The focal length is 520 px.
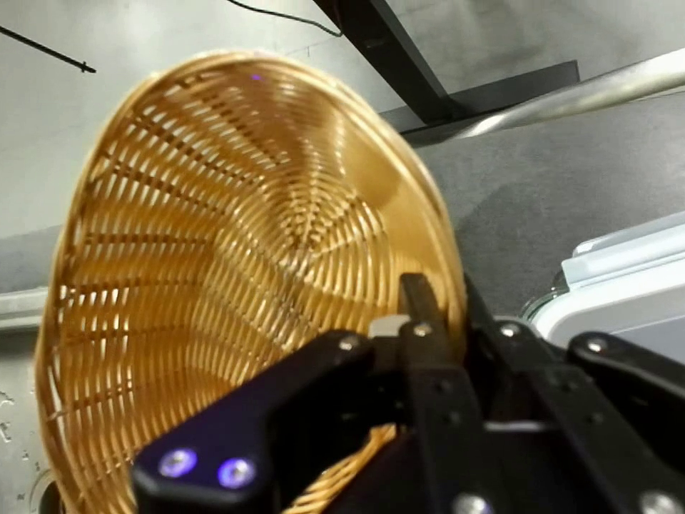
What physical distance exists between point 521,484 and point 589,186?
0.26m

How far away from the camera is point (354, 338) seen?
0.12 metres

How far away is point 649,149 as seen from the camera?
0.29 metres

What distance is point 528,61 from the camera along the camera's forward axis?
1.16 meters

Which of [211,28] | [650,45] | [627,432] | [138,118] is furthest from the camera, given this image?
[211,28]

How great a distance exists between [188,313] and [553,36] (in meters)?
1.16

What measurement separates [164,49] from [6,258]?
1183 millimetres

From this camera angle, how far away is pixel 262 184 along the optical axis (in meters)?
0.23

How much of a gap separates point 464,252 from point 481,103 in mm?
915

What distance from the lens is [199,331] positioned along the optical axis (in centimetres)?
23.9

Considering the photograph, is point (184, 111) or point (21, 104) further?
point (21, 104)

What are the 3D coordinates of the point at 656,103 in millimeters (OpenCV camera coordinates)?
(177, -86, 293)

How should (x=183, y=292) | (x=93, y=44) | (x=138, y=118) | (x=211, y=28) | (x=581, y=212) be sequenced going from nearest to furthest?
(x=138, y=118) → (x=183, y=292) → (x=581, y=212) → (x=211, y=28) → (x=93, y=44)

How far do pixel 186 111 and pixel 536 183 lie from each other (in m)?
0.22

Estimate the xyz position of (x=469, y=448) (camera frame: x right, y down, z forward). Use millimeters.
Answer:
(20, 29, 80)

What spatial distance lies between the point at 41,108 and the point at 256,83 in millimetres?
1884

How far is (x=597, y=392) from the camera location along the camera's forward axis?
9.8cm

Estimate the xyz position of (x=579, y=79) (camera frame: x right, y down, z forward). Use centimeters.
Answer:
(49.7, -37.2, 109.5)

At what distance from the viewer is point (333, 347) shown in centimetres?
11.7

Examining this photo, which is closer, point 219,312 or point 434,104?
point 219,312

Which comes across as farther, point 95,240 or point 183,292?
point 183,292

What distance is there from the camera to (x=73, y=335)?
0.663 feet

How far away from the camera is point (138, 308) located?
0.731 feet
